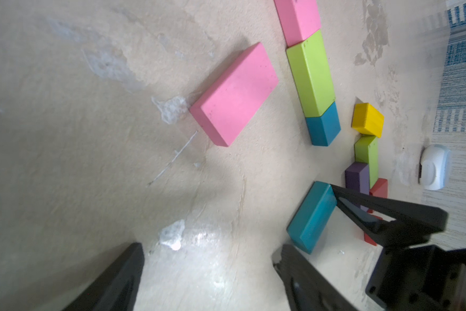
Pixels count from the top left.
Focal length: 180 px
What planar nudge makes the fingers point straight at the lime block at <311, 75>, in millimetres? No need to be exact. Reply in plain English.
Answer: 76 millimeters to the right and 76 millimeters up to line up with the lime block at <311, 75>.
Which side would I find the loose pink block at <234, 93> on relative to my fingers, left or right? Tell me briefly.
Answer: From what I can see, right.
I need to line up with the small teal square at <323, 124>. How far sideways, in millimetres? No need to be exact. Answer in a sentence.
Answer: It comes to 94 millimeters to the right.
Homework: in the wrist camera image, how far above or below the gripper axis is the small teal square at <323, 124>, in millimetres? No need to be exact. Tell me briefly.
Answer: Approximately 39 millimeters up.
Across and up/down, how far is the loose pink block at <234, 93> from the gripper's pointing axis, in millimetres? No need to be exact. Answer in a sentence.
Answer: To line the gripper up with the loose pink block at <234, 93> in its own frame, it should move 11 millimeters to the right and 71 millimeters up.
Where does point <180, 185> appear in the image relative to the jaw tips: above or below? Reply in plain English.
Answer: In the image, point <180, 185> is above the jaw tips.
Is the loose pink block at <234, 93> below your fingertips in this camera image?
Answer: No.
